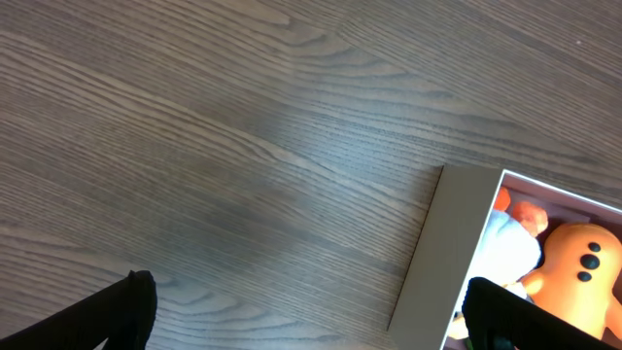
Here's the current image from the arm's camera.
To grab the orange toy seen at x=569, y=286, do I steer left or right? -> right
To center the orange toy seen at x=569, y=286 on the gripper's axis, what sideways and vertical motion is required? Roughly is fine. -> 25 cm to the right and 15 cm down
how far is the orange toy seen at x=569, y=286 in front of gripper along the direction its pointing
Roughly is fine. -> 15 cm
